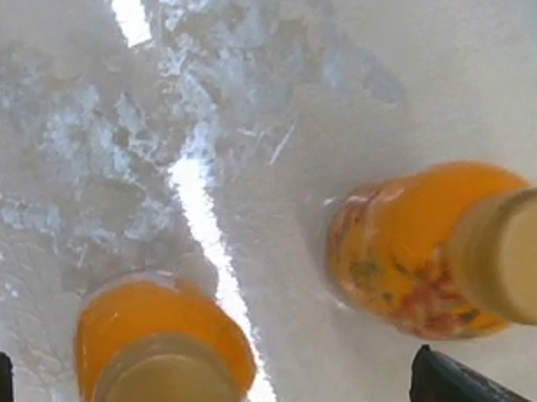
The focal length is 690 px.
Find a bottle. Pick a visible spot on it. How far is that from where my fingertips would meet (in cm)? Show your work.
Where the fingertips would meet: at (208, 364), depth ~ 14.9 cm
Bottle: at (455, 249), depth ~ 21.2 cm
Ahead = object depth - fingertip depth = 21.2 - 14.9 = 6.3 cm
Right of the fingertips ~ 7.6 cm
Down from the fingertips ~ -2.8 cm
Straight-line distance = sqrt(ahead**2 + right**2 + down**2) = sqrt(6.3**2 + 7.6**2 + (-2.8)**2) = 10.3 cm
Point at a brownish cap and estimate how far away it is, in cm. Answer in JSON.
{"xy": [168, 397], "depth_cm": 18.1}
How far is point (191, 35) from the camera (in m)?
0.289
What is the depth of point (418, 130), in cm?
30.7
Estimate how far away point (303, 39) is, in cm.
29.6
